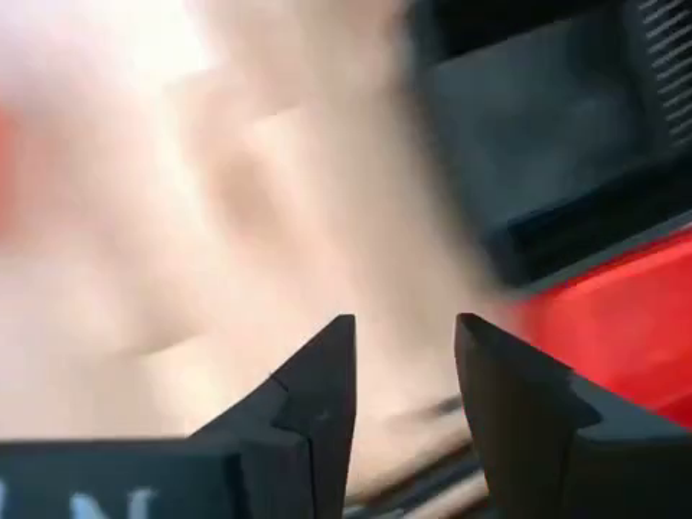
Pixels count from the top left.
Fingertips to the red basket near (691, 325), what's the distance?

That's about 15.1 inches.

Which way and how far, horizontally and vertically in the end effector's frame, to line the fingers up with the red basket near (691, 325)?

Move the gripper 10.3 inches right and 5.1 inches down.

